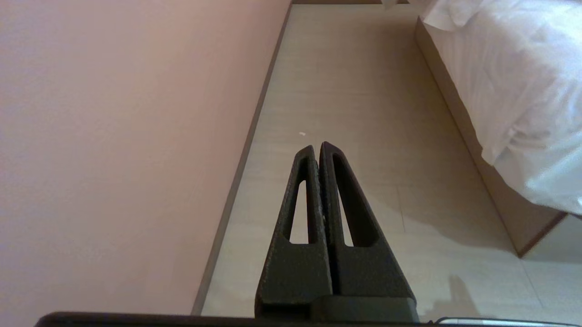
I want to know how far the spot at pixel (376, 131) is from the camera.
1229 mm
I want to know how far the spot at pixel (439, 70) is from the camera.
1404 mm
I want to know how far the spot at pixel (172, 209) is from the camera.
610 mm
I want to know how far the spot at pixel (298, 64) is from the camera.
1632 mm
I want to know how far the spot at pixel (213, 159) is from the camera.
825 mm
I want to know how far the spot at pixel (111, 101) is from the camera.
419 mm
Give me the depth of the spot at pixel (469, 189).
1009 mm
